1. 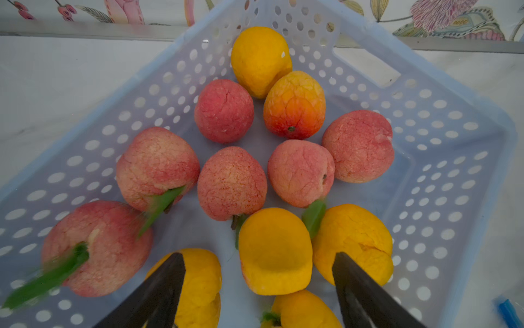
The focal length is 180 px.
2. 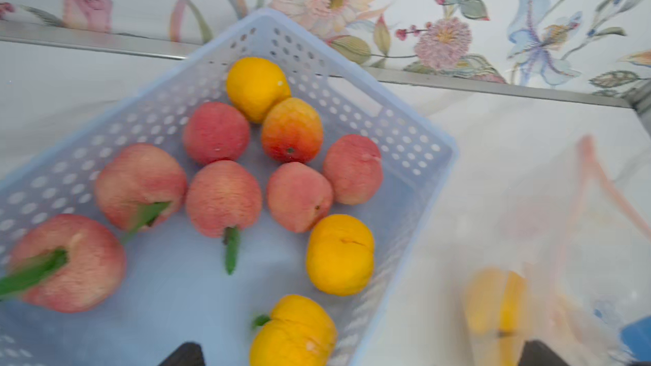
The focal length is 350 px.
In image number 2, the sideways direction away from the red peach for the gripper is right.
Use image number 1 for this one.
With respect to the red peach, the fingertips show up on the left side of the frame.
